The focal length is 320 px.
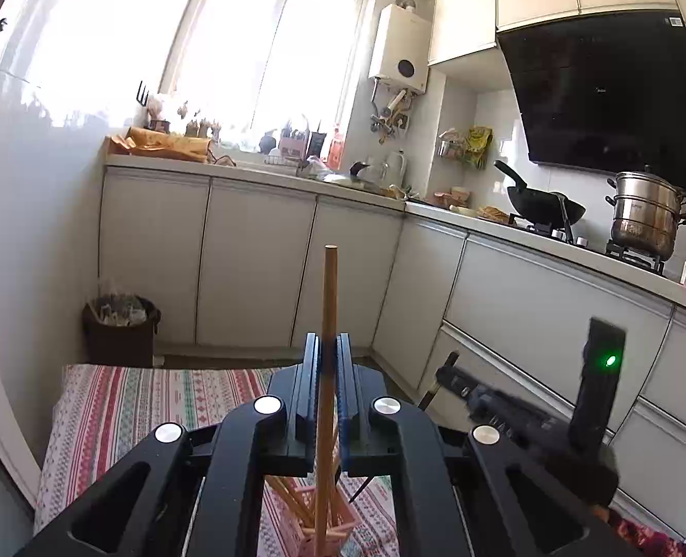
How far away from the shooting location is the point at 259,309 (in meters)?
1.209

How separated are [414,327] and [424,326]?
0.196 ft

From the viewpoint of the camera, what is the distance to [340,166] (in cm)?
169.3

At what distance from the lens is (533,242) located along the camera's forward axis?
0.750 m

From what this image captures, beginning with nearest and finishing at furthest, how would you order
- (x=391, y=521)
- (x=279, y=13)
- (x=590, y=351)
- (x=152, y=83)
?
(x=590, y=351) < (x=391, y=521) < (x=152, y=83) < (x=279, y=13)

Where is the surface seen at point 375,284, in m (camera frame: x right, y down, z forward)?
(0.142, 0.028, 1.384)

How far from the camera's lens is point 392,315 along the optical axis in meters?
1.372

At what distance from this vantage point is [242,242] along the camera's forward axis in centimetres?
109.7

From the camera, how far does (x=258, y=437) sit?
0.069m

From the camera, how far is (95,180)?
0.752 m

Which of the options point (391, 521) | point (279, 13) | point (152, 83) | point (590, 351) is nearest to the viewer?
point (590, 351)

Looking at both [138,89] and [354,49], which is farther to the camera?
[354,49]

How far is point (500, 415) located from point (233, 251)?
3.496ft

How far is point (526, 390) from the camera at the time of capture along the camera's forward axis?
744mm

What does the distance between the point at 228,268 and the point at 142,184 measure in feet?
1.443

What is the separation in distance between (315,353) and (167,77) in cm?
183.3

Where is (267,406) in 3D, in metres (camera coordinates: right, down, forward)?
(-0.020, 0.034, 0.078)

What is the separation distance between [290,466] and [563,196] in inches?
43.62

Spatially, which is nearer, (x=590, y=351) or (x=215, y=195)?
(x=590, y=351)

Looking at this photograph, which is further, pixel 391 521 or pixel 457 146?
pixel 457 146

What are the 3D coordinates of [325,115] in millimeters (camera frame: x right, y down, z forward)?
(-96, -947, 1683)

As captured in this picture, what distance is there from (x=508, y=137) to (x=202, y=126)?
1.589 m

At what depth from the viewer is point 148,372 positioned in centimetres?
57.6
